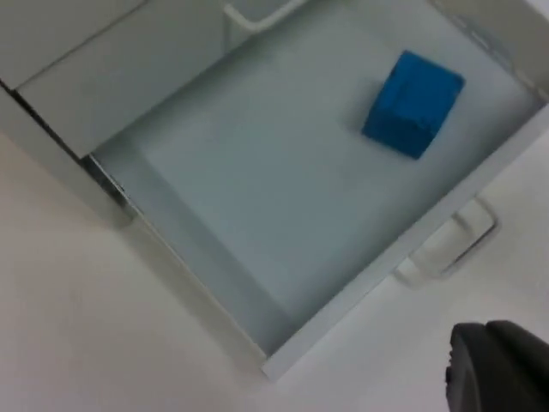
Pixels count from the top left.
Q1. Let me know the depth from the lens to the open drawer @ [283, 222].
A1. 40.2cm.

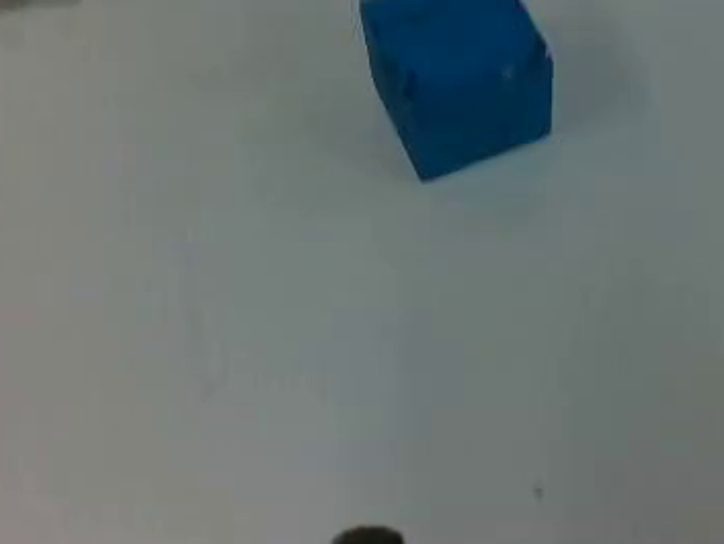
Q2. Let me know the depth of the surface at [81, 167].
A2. 45.5cm.

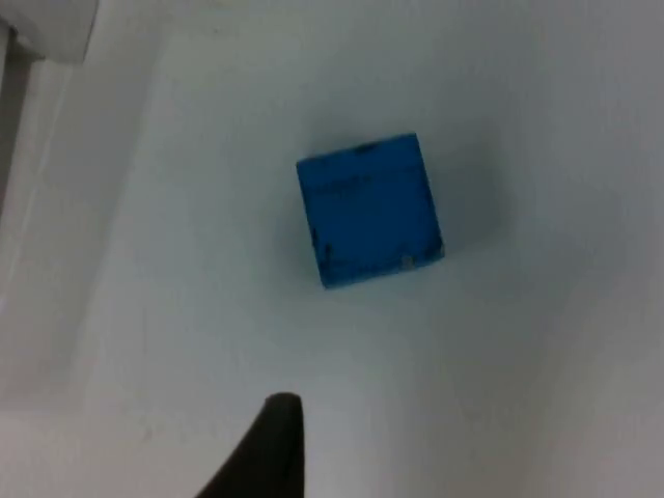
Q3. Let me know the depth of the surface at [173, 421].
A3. 29.1cm.

